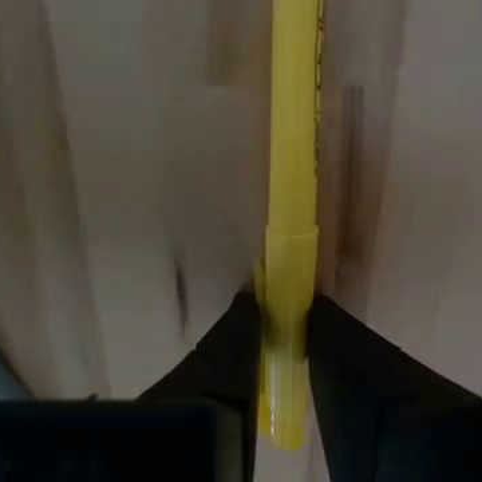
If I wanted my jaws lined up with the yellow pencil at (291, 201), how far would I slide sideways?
2 millimeters left.
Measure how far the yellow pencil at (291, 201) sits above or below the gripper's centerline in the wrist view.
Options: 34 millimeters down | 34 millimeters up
34 millimeters up
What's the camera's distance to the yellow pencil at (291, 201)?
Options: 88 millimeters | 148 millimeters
88 millimeters
